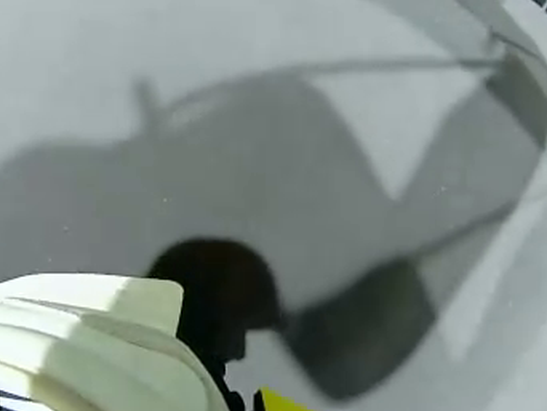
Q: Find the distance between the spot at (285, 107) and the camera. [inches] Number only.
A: 7.5
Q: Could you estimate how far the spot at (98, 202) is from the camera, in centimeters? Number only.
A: 15.3
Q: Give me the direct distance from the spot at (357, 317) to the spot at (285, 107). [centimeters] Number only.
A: 12.7
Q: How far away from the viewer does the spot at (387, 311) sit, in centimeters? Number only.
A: 19.3
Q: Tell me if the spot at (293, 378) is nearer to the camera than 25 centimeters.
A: Yes.
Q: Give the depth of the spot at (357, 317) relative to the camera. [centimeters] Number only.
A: 18.6
